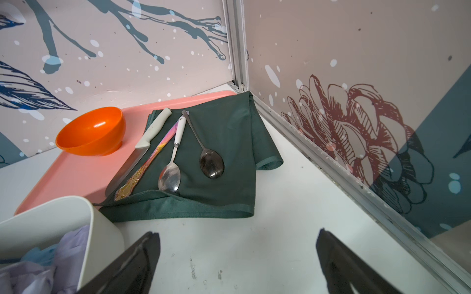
gap fingertips the lavender umbrella at (68, 254): 0.171 metres
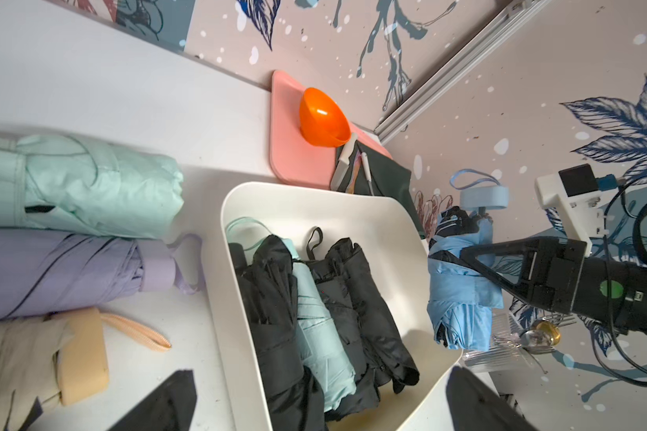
gap fingertips the blue umbrella: 0.270 metres
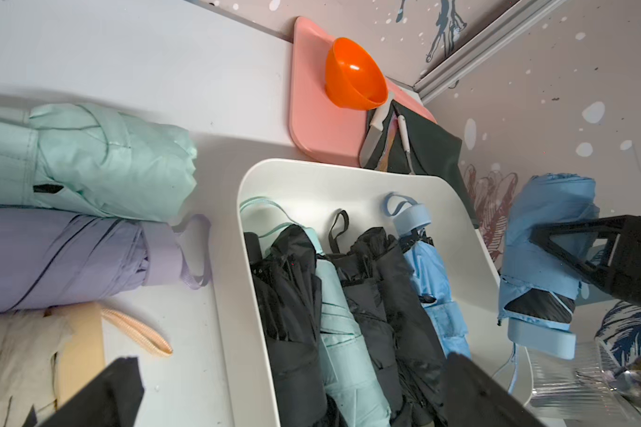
gap fingertips the mint-green folded umbrella at (42, 153): 0.176 metres
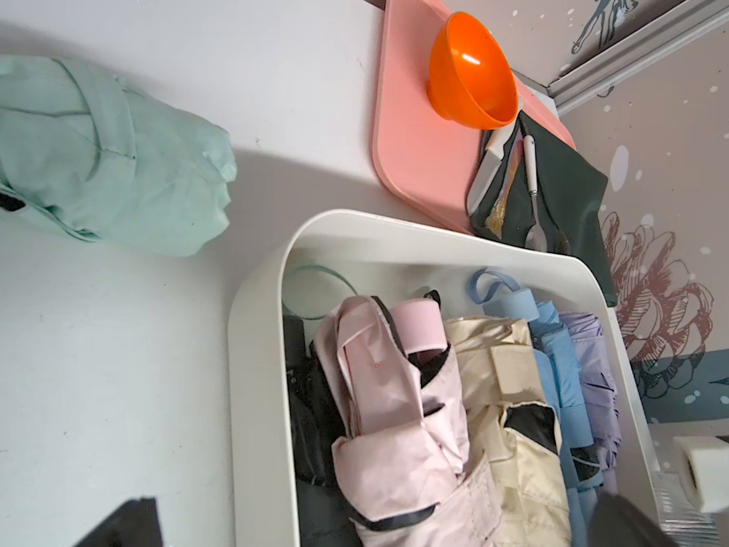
gap fingertips the storage box at (262, 459): 0.124 metres
